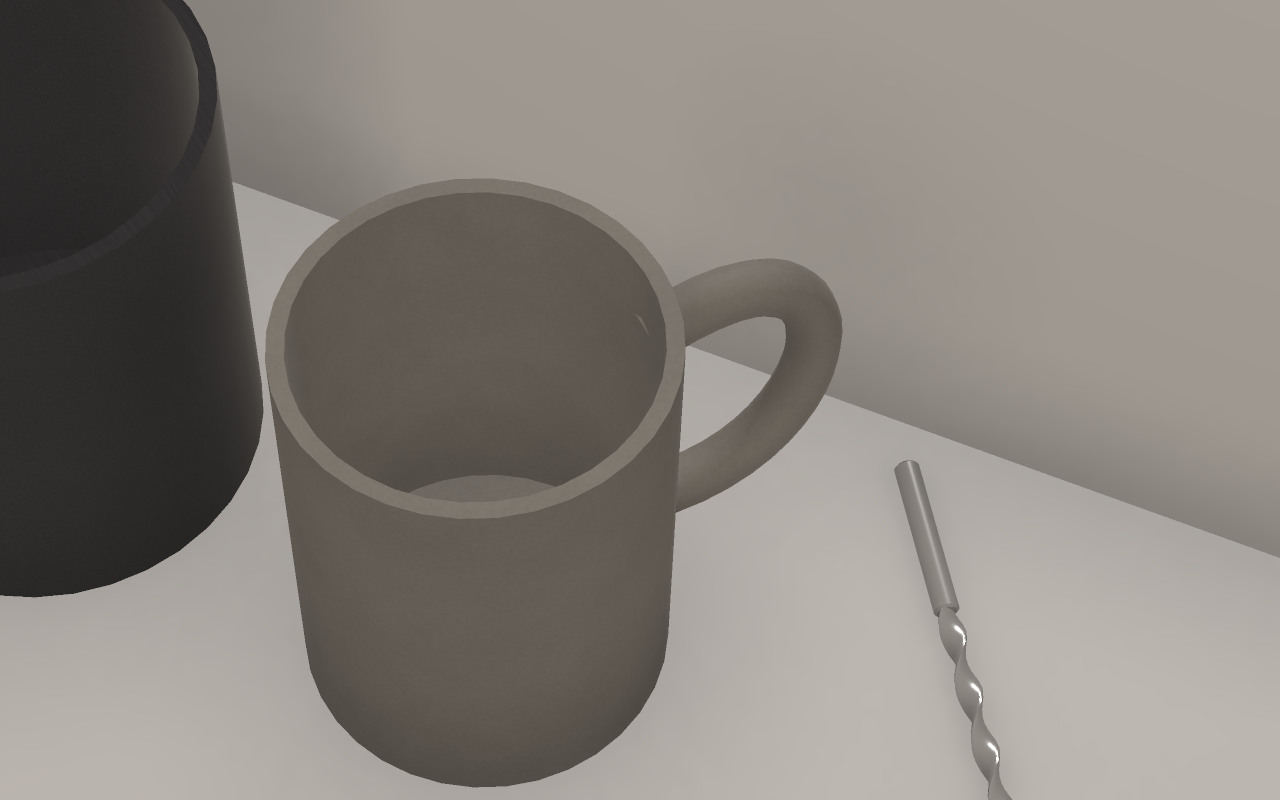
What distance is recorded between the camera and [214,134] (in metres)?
0.483

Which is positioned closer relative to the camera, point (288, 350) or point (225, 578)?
point (288, 350)

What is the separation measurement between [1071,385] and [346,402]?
133 millimetres

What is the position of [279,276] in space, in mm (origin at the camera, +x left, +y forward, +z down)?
(72, 579, -25)

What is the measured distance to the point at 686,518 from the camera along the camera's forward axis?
0.548 metres

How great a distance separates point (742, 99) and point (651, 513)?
81 millimetres

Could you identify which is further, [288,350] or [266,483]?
[266,483]

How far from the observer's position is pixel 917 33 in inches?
18.70

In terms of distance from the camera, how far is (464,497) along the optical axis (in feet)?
1.788

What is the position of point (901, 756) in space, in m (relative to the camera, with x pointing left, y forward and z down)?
(-0.047, 0.521, 0.064)

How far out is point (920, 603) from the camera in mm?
539

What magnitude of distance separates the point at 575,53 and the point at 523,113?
0.024 m

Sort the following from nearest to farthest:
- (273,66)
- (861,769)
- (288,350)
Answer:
(288,350), (861,769), (273,66)

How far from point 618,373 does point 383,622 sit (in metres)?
0.062

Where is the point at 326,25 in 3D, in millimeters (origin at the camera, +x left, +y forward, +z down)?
(58, 538, -70)

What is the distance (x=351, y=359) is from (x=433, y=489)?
0.053m

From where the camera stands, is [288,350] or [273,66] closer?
[288,350]

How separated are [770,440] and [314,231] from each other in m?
0.116

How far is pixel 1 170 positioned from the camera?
554 mm

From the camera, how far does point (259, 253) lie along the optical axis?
58.2 centimetres

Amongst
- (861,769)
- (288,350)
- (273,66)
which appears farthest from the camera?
(273,66)

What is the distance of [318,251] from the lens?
47.0cm

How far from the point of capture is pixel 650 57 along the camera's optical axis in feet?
1.665
